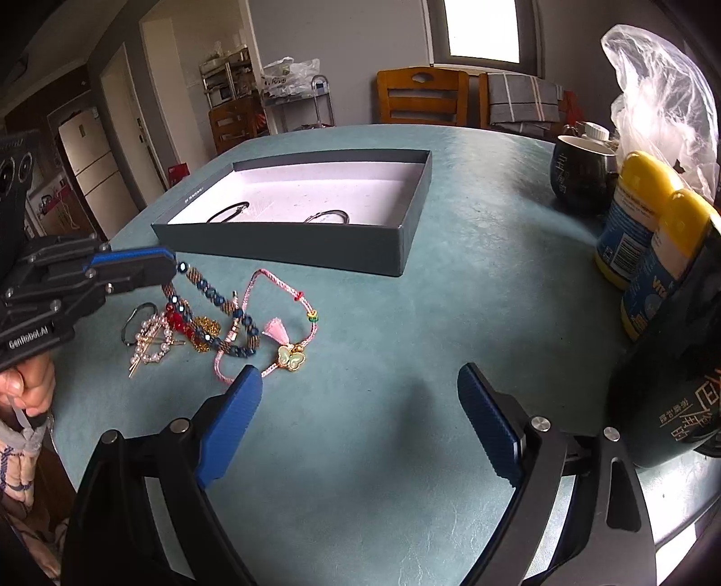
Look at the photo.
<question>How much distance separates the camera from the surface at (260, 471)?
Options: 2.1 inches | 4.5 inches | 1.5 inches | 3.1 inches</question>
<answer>4.5 inches</answer>
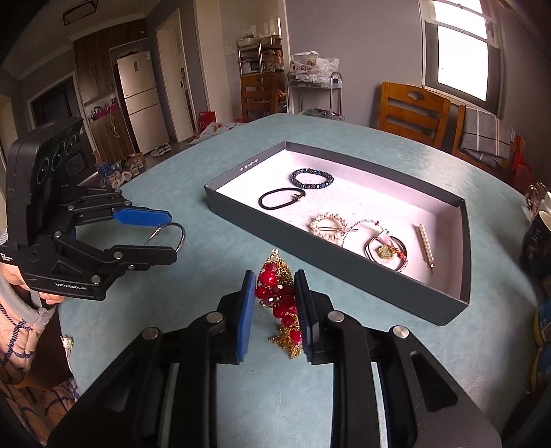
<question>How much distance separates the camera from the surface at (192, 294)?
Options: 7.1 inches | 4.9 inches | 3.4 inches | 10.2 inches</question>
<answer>7.1 inches</answer>
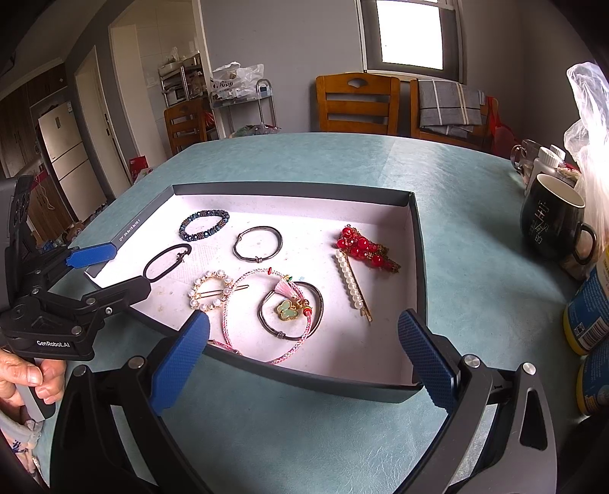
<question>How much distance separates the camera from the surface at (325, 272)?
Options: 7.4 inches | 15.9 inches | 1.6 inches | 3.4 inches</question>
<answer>7.4 inches</answer>
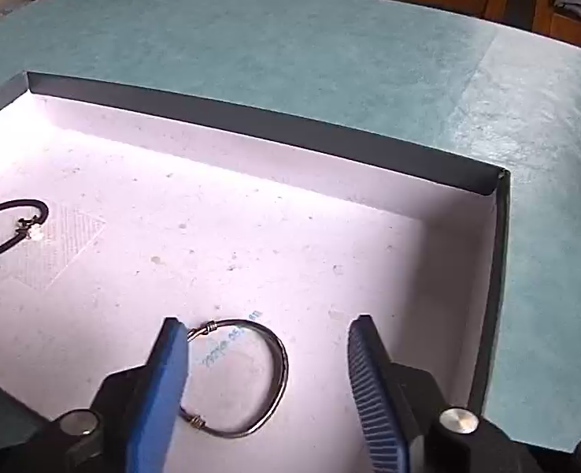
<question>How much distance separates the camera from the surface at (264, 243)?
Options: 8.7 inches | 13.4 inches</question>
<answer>8.7 inches</answer>
